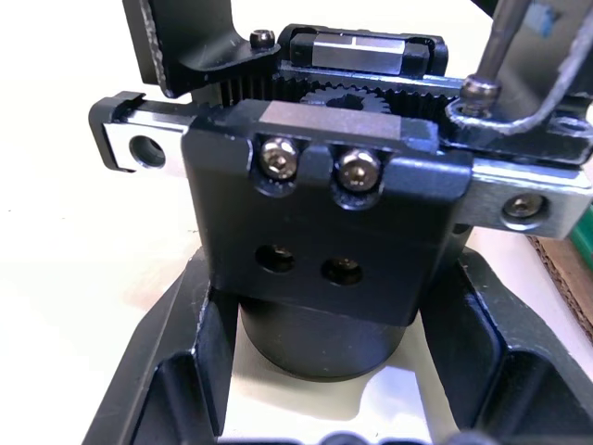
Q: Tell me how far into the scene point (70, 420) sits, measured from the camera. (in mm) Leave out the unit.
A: 79
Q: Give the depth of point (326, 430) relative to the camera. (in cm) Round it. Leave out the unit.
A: 8
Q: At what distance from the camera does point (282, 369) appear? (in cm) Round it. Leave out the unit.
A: 9
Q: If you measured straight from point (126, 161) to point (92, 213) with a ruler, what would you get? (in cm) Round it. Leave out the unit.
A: 8
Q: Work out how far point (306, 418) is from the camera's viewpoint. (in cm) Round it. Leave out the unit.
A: 8
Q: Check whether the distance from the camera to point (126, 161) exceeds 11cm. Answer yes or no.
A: No.
